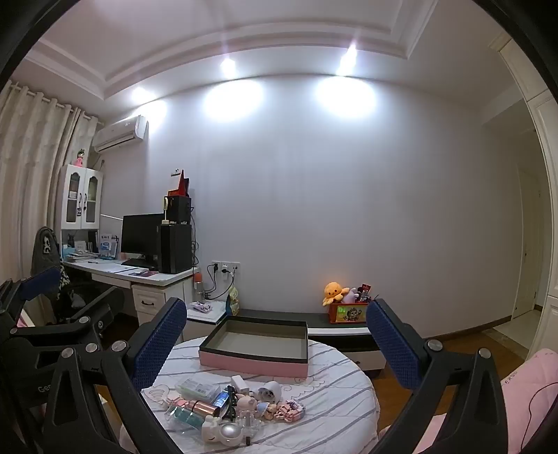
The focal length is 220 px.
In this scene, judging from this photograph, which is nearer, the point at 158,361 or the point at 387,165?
the point at 158,361

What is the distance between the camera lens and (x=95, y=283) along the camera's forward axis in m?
1.501

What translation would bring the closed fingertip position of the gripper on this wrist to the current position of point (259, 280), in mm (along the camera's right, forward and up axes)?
(-118, 1534, -282)

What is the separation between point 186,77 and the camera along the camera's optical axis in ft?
5.027

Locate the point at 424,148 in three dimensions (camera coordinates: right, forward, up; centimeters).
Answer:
(135.5, 146.8, 81.9)

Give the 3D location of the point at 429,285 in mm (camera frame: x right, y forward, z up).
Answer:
(1349, 1490, -401)

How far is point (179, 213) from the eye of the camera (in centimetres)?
147.4

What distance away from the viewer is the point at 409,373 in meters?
0.067

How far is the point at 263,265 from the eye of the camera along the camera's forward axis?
1655 mm

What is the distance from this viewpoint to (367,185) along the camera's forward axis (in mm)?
1546

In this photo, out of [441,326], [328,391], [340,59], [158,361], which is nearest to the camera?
[158,361]

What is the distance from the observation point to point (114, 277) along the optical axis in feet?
4.081

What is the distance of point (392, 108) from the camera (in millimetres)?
1495

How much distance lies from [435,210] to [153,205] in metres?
2.544

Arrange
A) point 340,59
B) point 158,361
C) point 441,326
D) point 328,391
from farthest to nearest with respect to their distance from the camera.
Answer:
point 441,326 → point 340,59 → point 328,391 → point 158,361

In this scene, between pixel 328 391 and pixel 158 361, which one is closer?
pixel 158 361

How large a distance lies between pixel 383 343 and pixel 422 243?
6.000 feet

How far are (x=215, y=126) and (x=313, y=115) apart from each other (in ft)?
2.836

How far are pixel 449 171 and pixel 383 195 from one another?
2.690ft

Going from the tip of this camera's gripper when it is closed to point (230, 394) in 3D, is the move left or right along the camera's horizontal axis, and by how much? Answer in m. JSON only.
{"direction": "left", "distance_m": 0.091}

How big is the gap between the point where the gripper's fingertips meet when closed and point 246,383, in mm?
413

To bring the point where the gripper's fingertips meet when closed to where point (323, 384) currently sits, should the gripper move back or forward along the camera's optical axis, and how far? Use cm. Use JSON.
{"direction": "forward", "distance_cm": 27.3}

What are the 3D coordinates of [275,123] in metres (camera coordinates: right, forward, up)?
(0.009, 1.627, 0.970)

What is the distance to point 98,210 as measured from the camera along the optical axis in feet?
6.112

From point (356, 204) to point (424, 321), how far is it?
1.256 metres

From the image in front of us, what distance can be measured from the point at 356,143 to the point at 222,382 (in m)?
1.781
